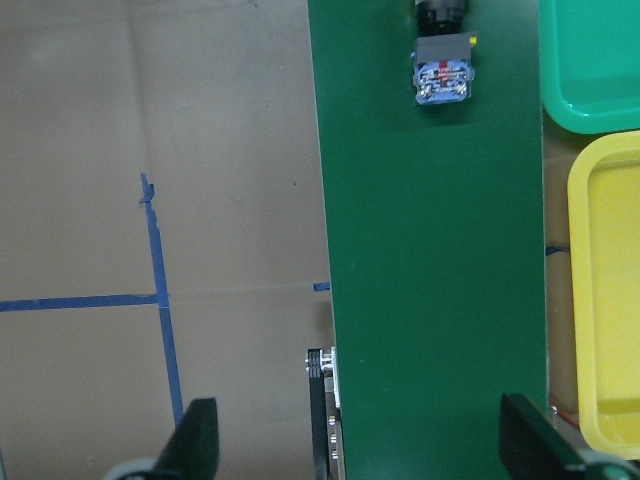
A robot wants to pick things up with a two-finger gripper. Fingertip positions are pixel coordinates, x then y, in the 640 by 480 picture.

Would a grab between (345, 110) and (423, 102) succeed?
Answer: No

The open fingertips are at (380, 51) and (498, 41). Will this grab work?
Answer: Yes

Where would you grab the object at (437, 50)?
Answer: [[396, 75], [490, 69]]

